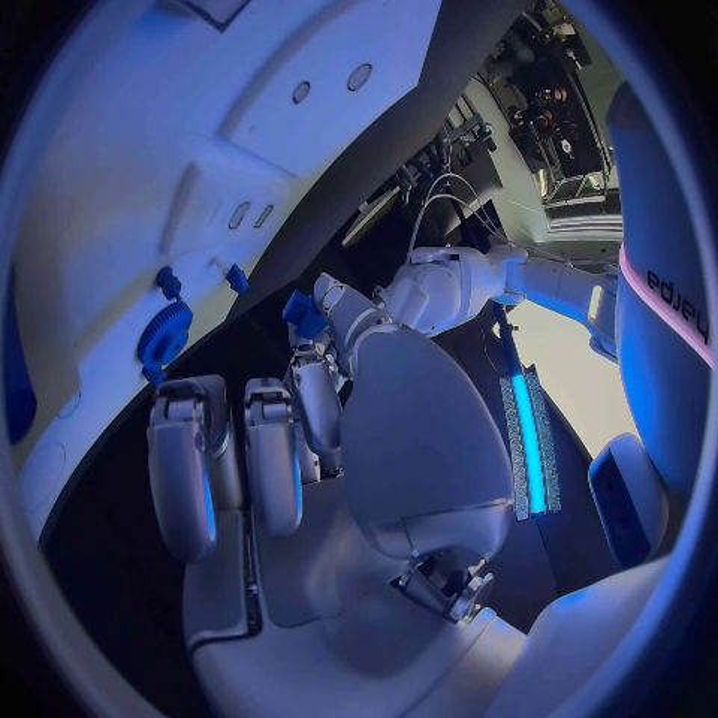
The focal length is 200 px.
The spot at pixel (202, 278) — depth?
Approx. 6.2 inches
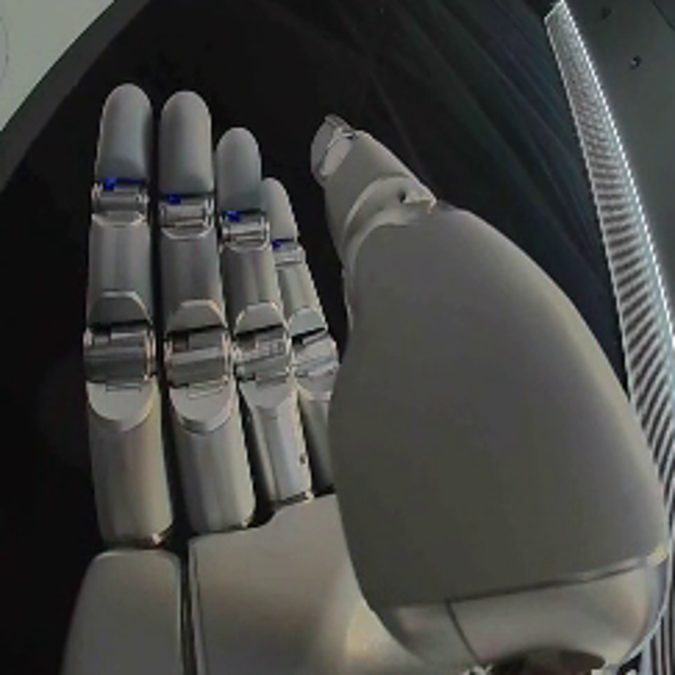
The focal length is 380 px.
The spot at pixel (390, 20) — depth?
Approx. 37.4 inches
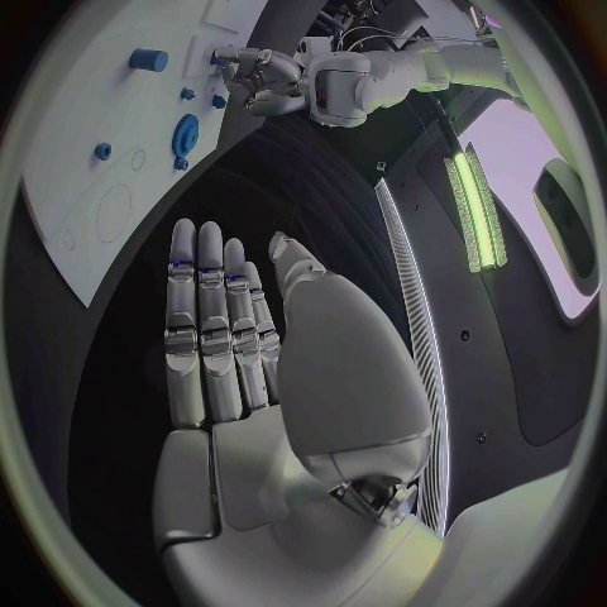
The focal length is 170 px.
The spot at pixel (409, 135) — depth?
Approx. 70.6 inches
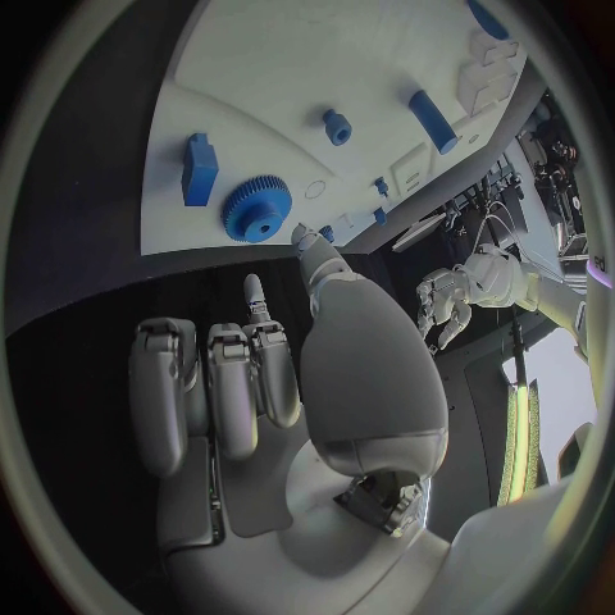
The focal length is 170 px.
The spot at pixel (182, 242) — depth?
Approx. 5.2 inches
